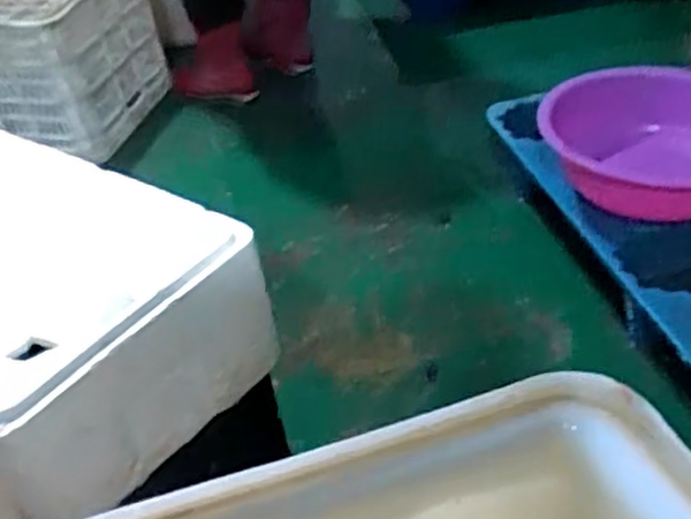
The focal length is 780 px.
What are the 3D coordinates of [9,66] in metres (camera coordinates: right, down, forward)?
(-0.613, -0.352, 1.465)

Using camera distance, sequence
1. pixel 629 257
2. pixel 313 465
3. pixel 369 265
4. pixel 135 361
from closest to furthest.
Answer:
pixel 313 465, pixel 135 361, pixel 629 257, pixel 369 265

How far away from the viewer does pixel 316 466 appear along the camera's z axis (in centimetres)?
47.0

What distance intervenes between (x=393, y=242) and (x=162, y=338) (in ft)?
2.161

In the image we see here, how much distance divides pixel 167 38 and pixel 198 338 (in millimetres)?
1317

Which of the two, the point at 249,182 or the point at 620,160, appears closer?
the point at 620,160

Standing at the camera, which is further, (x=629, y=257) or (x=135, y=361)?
(x=629, y=257)

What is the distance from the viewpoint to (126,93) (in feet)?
5.285

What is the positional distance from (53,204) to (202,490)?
548 mm

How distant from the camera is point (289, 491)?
0.467 m

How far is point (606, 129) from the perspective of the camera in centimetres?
120.1

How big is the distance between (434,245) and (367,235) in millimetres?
113

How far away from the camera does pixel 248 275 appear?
75.9cm

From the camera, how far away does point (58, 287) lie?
89.2 cm

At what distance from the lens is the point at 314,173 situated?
151.4 cm

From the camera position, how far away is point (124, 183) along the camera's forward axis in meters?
0.854

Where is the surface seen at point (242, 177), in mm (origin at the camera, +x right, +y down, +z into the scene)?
(-198, -159, 1523)

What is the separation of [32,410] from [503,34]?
68.99 inches

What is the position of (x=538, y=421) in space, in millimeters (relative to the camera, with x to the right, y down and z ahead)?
(121, 101, 483)

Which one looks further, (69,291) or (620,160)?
(620,160)

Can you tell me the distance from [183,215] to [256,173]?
727 millimetres

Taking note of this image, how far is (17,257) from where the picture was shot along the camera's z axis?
3.007 ft

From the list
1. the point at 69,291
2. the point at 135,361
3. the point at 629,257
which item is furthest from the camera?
the point at 629,257
